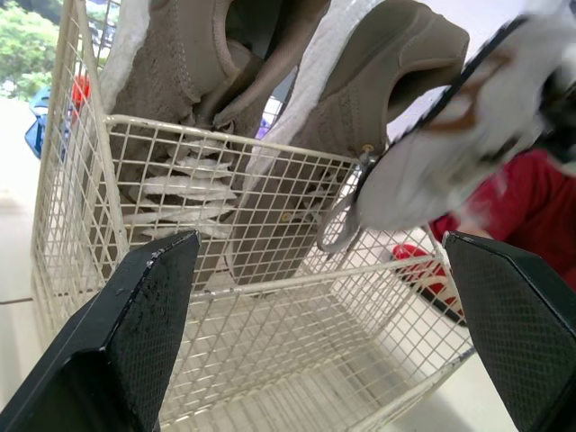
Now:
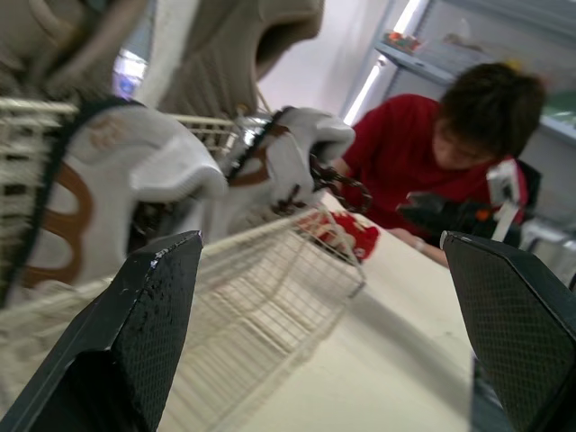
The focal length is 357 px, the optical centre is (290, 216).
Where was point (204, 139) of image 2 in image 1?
[329, 175]
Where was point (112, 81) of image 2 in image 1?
[261, 117]
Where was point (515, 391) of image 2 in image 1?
on the gripper
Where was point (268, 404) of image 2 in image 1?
out of view
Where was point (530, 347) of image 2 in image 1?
on the gripper
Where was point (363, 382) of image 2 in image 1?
out of view
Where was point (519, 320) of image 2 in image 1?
on the gripper
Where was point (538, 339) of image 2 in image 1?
on the gripper
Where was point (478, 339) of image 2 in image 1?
on the gripper
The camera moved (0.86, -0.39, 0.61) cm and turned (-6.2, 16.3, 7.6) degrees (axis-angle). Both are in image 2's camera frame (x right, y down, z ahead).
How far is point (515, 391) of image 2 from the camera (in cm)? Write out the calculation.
Same point in image 1: it moves with the camera, so can't triangulate
Depth ≈ 6.9 cm
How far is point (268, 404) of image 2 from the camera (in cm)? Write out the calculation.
Same point in image 1: out of view, so can't triangulate
Depth ≈ 28.1 cm
